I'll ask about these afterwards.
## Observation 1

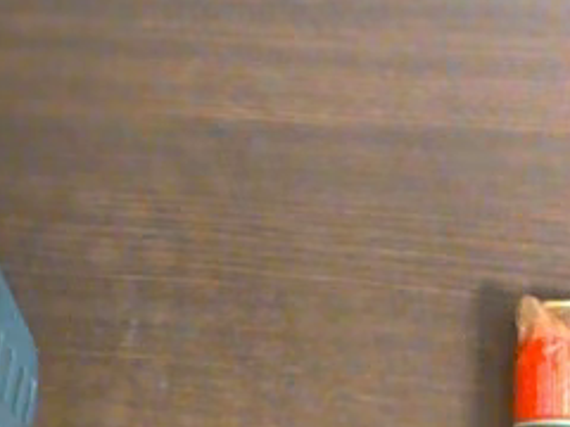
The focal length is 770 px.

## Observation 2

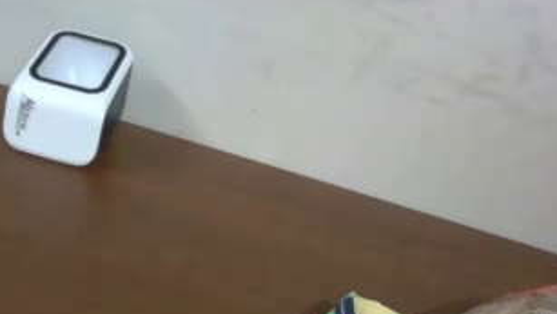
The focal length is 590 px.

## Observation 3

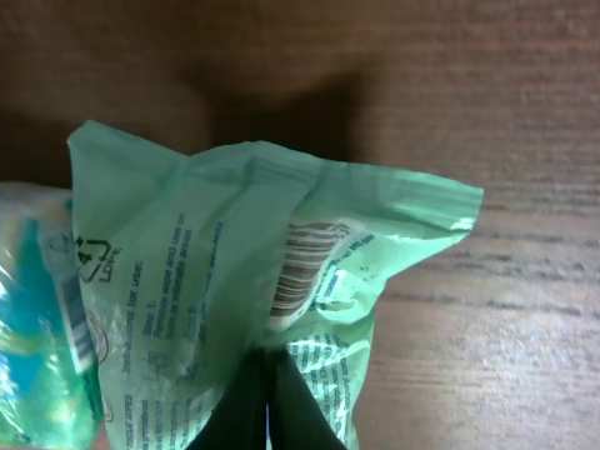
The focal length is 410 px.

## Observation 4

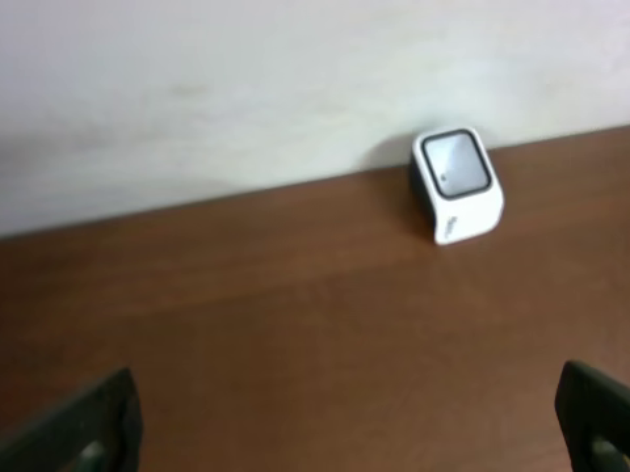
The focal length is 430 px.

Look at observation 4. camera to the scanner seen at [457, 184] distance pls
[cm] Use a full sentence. The camera sees the scanner seen at [457, 184] at a depth of 50.2 cm.
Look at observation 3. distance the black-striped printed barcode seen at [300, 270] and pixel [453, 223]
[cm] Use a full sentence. Between the black-striped printed barcode seen at [300, 270] and pixel [453, 223], the distance is 3.1 cm.
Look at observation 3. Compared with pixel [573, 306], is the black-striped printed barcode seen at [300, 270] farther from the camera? no
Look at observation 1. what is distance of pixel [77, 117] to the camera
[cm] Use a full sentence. Pixel [77, 117] has a depth from the camera of 47.5 cm.
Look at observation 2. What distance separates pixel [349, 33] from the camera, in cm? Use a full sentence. Measured from the camera, pixel [349, 33] is 59.5 cm away.
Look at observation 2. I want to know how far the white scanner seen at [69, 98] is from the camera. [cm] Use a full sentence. The camera sees the white scanner seen at [69, 98] at a depth of 50.2 cm.
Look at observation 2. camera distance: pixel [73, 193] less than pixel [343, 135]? yes
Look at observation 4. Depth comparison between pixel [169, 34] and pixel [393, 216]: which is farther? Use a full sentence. Comparing how far pixel [169, 34] and pixel [393, 216] are from the camera, the farther is pixel [393, 216].
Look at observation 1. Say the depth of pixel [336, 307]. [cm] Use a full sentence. The photo places pixel [336, 307] at a depth of 41.8 cm.
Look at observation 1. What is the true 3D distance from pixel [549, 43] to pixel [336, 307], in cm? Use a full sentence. The vector from pixel [549, 43] to pixel [336, 307] has a length of 21.0 cm.
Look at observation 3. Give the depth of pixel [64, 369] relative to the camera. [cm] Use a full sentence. The distance from the camera to pixel [64, 369] comes out to 10.0 cm.
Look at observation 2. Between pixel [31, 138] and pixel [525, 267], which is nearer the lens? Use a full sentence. Out of pixel [525, 267] and pixel [31, 138], closest to the camera is pixel [31, 138].
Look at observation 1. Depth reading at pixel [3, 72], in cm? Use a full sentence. The camera is separated from pixel [3, 72] by 49.3 cm.
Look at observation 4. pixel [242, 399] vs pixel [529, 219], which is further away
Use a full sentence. Out of pixel [242, 399] and pixel [529, 219], the one further from the camera is pixel [529, 219].
